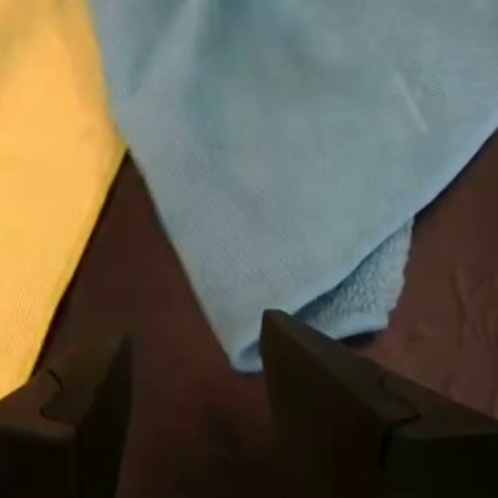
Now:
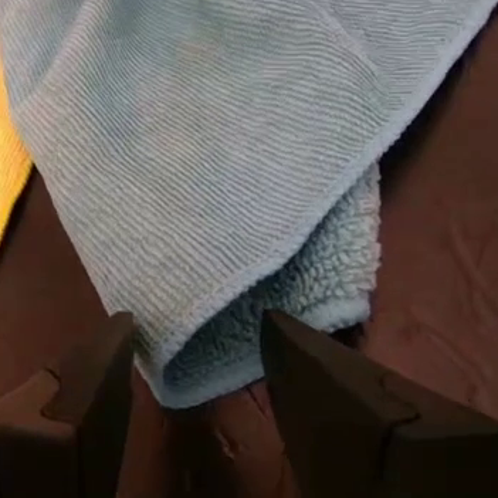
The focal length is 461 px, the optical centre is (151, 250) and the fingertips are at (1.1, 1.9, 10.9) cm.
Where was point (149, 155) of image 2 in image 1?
[237, 172]
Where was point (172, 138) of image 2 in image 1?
[256, 161]
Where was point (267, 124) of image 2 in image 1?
[336, 163]
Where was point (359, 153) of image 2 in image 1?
[403, 205]
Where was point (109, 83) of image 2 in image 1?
[205, 97]
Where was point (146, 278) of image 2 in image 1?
[233, 282]
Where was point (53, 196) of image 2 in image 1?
[156, 199]
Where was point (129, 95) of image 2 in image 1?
[222, 113]
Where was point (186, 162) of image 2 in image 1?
[268, 185]
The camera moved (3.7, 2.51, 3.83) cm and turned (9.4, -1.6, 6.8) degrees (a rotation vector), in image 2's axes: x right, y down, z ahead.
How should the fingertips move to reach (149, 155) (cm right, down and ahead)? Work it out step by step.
In image 1: (237, 172)
Lens distortion: small
Corrected for the turn = (237, 172) rotated by (-9.4, 1.6, -6.8) degrees = (244, 238)
Shift in x = 244 - 149 = 95 px
Pixels from centre = 244 - 151 = 93 px
Depth = (focal length * move right - pixels from centre * move ahead) / shift = (461 * 3.7 - 93 * 3.83) / 95 = (1705.7 - 356.19) / 95 = 1349.51 / 95 = 14.2 cm
Right of the camera = (x - centre x) * depth / focal length = (149 - 151) * 14.2 / 461 = -0.1 cm
Down from the camera = (y - centre y) * depth / focal length = (155 - 250) * 14.2 / 461 = -2.9 cm
Offset = (right, down, depth) - fingertips = (-0.1, -2.9, 14.2) - (1.1, 1.9, 10.9) = (-1.2, -4.8, 3.3) cm
Between the fingers? no
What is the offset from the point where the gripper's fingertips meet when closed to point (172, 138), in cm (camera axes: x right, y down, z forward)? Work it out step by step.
In image 1: (256, 161)
Lens distortion: small
Corrected for the turn = (256, 161) rotated by (-9.4, 1.6, -6.8) degrees = (261, 225)
Shift in x = 261 - 172 = 89 px
Pixels from centre = 261 - 151 = 110 px
Depth = (focal length * move right - pixels from centre * move ahead) / shift = (461 * 3.7 - 110 * 3.83) / 89 = (1705.7 - 421.3) / 89 = 1284.4 / 89 = 14.4 cm
Right of the camera = (x - centre x) * depth / focal length = (172 - 151) * 14.4 / 461 = 0.7 cm
Down from the camera = (y - centre y) * depth / focal length = (138 - 250) * 14.4 / 461 = -3.5 cm
Offset = (right, down, depth) - fingertips = (0.7, -3.5, 14.4) - (1.1, 1.9, 10.9) = (-0.4, -5.4, 3.5) cm
Between the fingers? no
